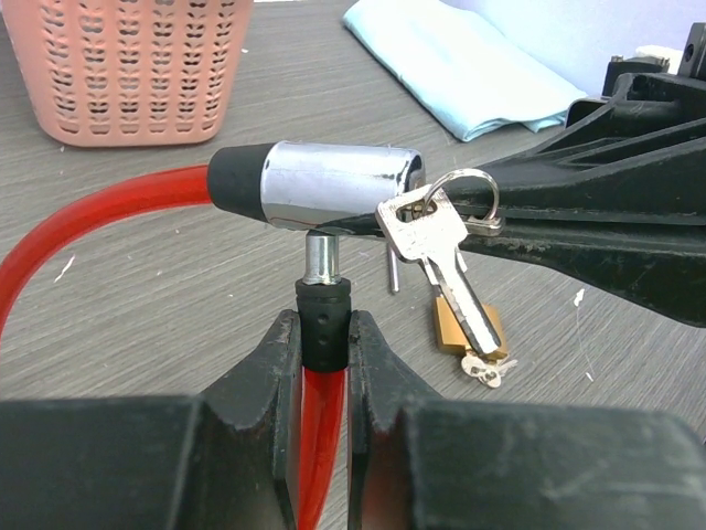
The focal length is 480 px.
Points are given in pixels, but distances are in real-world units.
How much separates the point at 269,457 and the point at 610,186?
0.094 metres

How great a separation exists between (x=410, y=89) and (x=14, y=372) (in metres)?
0.524

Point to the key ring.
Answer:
(467,197)

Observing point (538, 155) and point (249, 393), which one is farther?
point (538, 155)

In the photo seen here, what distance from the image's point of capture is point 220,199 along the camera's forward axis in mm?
137

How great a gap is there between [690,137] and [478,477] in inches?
5.06

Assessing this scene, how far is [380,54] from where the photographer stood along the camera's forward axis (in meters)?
0.638

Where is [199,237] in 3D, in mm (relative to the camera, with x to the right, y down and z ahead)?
(-121, -21, 369)

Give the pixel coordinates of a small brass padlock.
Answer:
(449, 330)

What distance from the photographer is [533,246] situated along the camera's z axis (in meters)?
0.118

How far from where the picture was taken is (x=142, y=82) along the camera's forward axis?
13.58 inches

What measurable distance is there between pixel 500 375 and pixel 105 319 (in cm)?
29.4

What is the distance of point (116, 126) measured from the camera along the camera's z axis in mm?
369

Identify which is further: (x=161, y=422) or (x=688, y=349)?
(x=688, y=349)

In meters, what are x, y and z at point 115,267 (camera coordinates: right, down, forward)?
(-0.169, 0.002, 0.329)

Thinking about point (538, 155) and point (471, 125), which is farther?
point (471, 125)

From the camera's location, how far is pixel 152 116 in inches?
14.79

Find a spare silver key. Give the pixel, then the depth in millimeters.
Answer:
(441, 260), 109 millimeters

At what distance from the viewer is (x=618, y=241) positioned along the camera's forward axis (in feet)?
0.380

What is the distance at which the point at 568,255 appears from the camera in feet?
0.387
